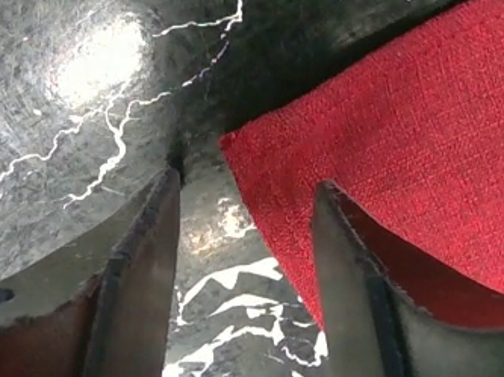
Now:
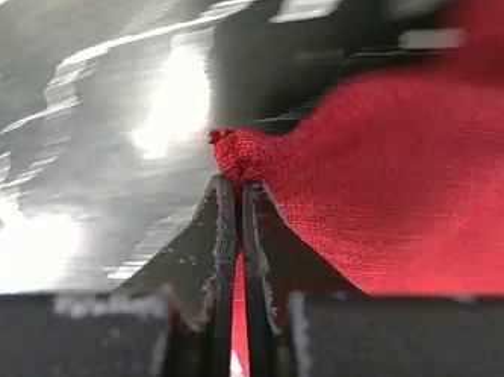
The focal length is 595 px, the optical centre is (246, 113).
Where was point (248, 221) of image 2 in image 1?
on the gripper
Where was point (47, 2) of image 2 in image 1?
out of view
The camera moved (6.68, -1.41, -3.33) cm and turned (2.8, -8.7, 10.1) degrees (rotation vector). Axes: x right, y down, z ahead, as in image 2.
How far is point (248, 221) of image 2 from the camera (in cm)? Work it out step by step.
Same point in image 1: it moves with the camera, so can't triangulate
Depth by eye ~ 11.1 cm
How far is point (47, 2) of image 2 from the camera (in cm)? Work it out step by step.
Same point in image 1: out of view, so can't triangulate
Depth by eye ~ 15.6 cm
